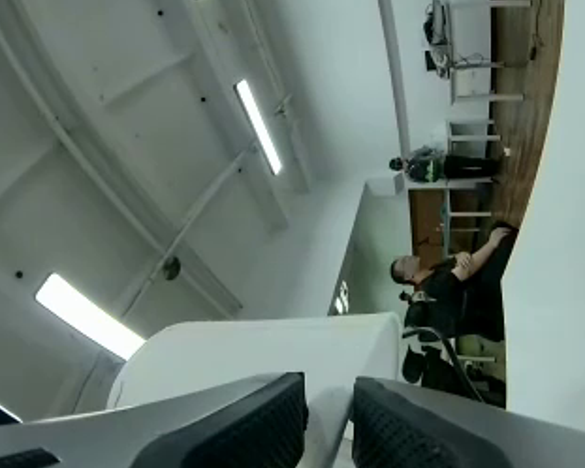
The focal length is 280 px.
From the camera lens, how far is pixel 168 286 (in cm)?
301.3

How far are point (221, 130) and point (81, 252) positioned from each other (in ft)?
7.134

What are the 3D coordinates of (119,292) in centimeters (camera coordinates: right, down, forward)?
(-168.5, 55.2, 255.6)

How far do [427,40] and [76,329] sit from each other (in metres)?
3.560

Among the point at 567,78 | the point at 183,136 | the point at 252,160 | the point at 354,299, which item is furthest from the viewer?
the point at 354,299

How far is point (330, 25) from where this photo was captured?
3.236m

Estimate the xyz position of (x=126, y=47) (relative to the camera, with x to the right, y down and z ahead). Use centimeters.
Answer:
(-160.0, -174.4, 226.8)

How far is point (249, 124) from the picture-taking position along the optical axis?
123.50 inches

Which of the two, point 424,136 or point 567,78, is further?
point 424,136

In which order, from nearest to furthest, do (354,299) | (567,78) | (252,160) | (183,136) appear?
(567,78), (183,136), (252,160), (354,299)

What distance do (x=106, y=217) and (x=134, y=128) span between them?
870 millimetres

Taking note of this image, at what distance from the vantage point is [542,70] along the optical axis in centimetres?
152.8

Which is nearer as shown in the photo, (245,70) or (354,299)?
(245,70)

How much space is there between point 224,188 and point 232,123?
844 millimetres

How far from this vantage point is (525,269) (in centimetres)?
42.6

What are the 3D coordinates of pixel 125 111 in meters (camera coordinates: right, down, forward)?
(-1.581, -1.134, 2.400)

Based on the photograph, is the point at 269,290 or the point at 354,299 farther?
the point at 354,299

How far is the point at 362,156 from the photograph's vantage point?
469.6cm

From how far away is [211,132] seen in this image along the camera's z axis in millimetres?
3399

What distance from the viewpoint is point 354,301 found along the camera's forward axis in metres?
5.927

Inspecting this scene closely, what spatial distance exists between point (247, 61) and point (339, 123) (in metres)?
1.681

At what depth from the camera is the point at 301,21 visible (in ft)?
10.796

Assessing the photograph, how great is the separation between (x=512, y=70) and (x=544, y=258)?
3279mm
